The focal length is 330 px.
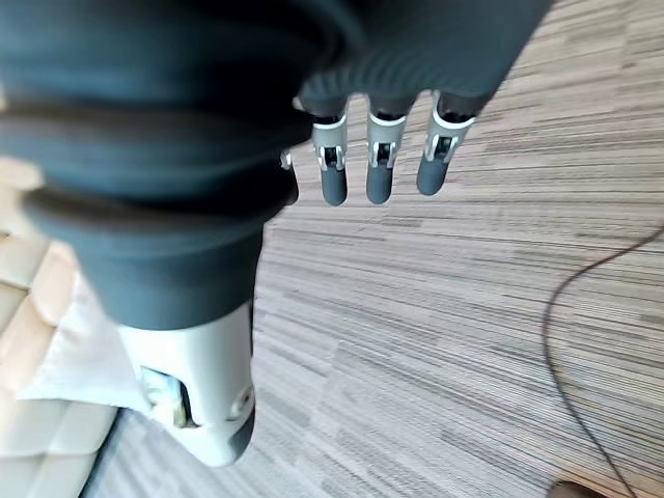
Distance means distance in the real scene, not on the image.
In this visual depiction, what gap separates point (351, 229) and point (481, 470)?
609 millimetres

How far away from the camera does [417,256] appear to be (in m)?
0.77

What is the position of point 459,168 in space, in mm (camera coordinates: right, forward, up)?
(339, 786, 226)

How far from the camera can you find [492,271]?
0.66m

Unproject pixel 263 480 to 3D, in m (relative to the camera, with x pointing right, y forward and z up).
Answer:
(-0.133, 0.799, -0.532)

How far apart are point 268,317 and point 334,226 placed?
34.1cm

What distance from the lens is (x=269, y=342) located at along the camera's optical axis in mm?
949

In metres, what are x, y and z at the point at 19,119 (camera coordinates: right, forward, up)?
(-0.041, 0.044, 0.019)

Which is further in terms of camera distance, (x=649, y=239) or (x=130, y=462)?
(x=130, y=462)

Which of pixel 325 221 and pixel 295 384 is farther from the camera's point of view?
pixel 325 221

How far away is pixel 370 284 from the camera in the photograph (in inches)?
32.17

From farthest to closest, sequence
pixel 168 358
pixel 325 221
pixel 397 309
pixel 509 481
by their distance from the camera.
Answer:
1. pixel 325 221
2. pixel 397 309
3. pixel 509 481
4. pixel 168 358

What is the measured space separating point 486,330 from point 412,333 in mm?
144

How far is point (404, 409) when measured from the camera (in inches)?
26.10

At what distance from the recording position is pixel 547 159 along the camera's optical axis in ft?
2.20

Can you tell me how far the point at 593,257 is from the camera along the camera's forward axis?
568 mm

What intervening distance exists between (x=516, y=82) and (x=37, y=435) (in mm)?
1710

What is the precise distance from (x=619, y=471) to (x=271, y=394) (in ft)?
2.28

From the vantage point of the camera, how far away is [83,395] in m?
1.02

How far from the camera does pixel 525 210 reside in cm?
66.2

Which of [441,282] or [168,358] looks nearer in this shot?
[168,358]

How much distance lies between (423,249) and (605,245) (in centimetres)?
31.8

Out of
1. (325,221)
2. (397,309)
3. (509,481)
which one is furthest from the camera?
(325,221)
